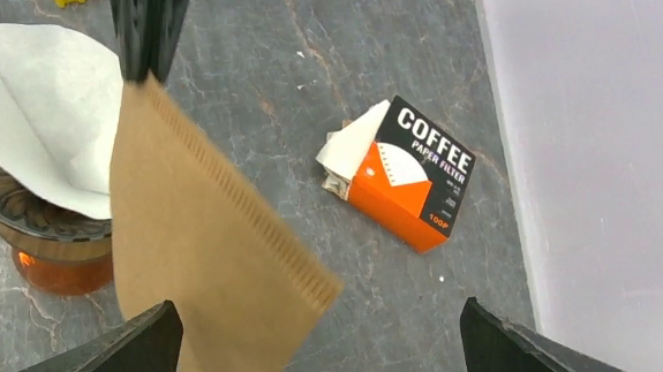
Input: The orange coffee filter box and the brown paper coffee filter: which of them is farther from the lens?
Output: The orange coffee filter box is farther.
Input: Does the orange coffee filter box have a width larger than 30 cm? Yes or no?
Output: no
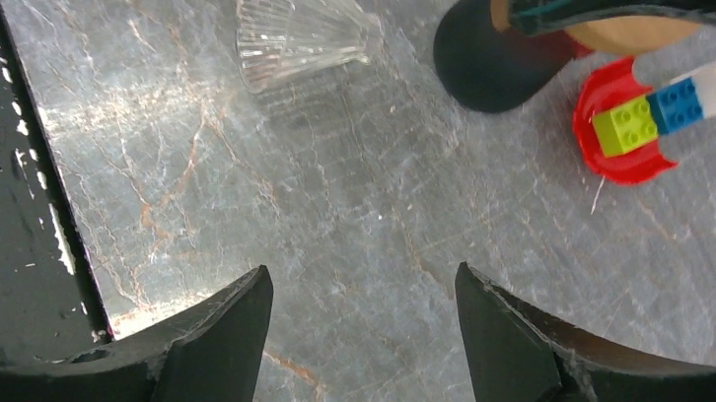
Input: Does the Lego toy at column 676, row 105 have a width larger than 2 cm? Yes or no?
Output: yes
